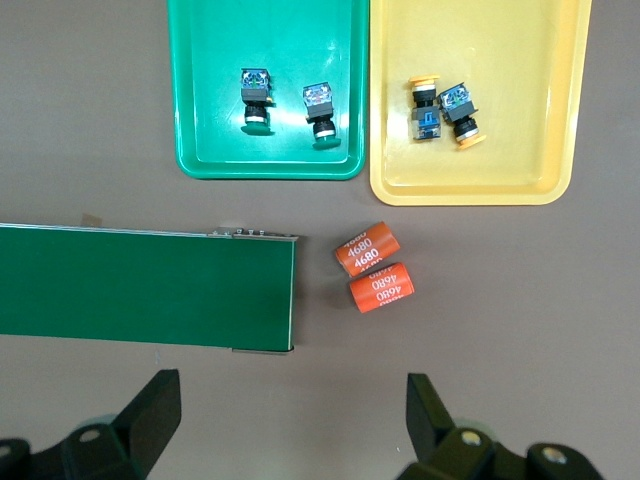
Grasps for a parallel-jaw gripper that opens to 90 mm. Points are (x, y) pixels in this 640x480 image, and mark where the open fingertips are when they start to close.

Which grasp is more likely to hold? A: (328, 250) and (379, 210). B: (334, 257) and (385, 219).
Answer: B

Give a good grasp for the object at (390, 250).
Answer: [[334, 257], [391, 227]]

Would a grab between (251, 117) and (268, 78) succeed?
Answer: No

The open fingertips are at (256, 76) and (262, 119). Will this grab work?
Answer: No

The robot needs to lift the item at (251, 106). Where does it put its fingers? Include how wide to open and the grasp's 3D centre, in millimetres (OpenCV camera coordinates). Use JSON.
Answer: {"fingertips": [[238, 100], [281, 102]], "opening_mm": 58, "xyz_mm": [-84, -187, 516]}

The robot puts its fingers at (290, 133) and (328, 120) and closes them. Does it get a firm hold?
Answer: No

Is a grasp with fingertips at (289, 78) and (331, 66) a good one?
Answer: No

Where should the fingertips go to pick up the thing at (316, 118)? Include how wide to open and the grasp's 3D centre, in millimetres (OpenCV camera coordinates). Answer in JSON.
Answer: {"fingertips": [[299, 122], [341, 112]], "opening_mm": 58, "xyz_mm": [-3, -166, 518]}

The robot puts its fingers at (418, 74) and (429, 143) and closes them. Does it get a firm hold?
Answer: Yes

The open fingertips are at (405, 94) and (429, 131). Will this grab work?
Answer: No

